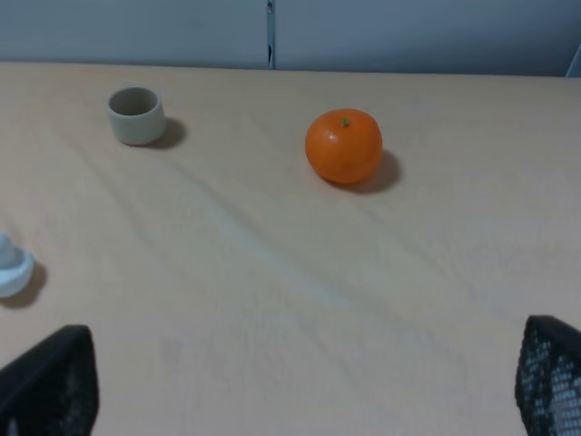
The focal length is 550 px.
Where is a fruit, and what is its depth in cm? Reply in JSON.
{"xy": [343, 141], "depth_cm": 51.1}
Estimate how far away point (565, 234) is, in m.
0.513
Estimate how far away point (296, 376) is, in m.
0.411
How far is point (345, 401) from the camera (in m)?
0.399
